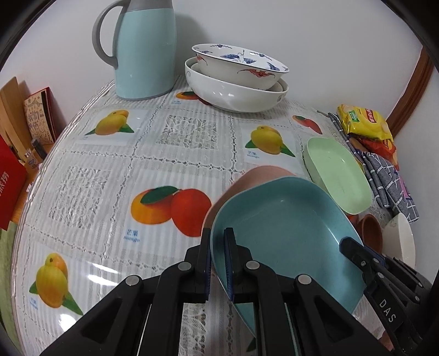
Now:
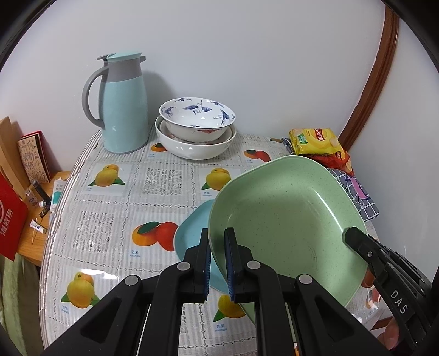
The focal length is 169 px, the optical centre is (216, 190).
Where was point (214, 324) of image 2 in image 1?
[247, 355]
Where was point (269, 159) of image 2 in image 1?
[320, 131]
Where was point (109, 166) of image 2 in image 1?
[116, 112]
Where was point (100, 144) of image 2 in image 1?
[112, 91]
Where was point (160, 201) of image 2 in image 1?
[182, 157]
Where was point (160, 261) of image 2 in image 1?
[172, 252]
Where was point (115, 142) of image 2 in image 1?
[129, 85]
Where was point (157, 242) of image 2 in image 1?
[170, 220]
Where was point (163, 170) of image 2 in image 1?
[191, 118]
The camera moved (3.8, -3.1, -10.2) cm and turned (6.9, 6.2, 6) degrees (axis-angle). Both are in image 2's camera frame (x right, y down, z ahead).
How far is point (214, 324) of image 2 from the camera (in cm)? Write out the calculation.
Match in image 1: (247, 355)
Lens distortion: too large to triangulate
Depth by eye ≈ 18.4 cm
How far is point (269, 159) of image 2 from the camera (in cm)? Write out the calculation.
Match in image 1: (320, 131)
Lens distortion: too large to triangulate
Depth by eye ≈ 46.1 cm
